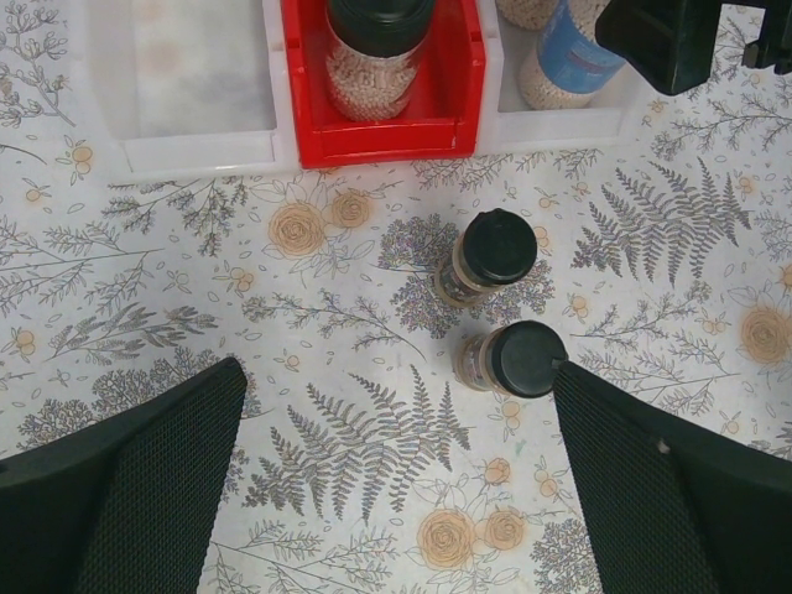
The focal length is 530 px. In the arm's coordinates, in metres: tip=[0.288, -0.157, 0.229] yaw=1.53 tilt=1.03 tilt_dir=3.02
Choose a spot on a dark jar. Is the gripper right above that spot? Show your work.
Dark jar: at (378, 27)
Spot straight below the gripper: (364, 379)
Gap right in the image ≈ -0.001 m
Gap up in the image ≈ 0.188 m
Image right, in the arm's axes = (cos(yaw), sin(yaw)) = (cos(1.53), sin(1.53)) = (0.041, 0.999)
Image up, in the arm's axes = (-sin(yaw), cos(yaw)) = (-0.999, 0.041)
Move = gap right * image right + gap up * image up = -0.001 * (0.041, 0.999) + 0.188 * (-0.999, 0.041) = (-0.188, 0.007) m
New position = tip + move = (0.288, -0.157) + (-0.188, 0.007) = (0.100, -0.150) m
Distance to move = sqrt((-0.188)^2 + 0.007^2) = 0.188 m
Lined up (within 0.02 m)? 0.188 >= 0.02, so no
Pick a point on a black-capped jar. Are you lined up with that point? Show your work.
Black-capped jar: at (491, 260)
Spot straight below the gripper: (364, 379)
Gap right in the image ≈ 0.062 m
Gap up in the image ≈ 0.062 m
Image right, in the arm's axes = (cos(yaw), sin(yaw)) = (cos(1.53), sin(1.53)) = (0.041, 0.999)
Image up, in the arm's axes = (-sin(yaw), cos(yaw)) = (-0.999, 0.041)
Move = gap right * image right + gap up * image up = 0.062 * (0.041, 0.999) + 0.062 * (-0.999, 0.041) = (-0.059, 0.064) m
New position = tip + move = (0.288, -0.157) + (-0.059, 0.064) = (0.229, -0.093) m
Distance to move = sqrt((-0.059)^2 + 0.064^2) = 0.087 m
Lined up (within 0.02 m)? 0.087 >= 0.02, so no
